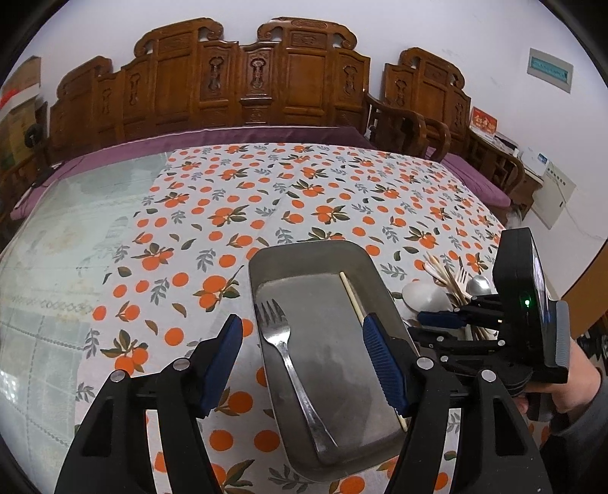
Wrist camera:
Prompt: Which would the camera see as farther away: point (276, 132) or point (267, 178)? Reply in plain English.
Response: Point (276, 132), it's more distant.

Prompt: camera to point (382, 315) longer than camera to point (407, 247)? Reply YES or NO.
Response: NO

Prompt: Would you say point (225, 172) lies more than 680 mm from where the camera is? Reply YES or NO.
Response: NO

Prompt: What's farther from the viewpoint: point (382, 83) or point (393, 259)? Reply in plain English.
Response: point (382, 83)

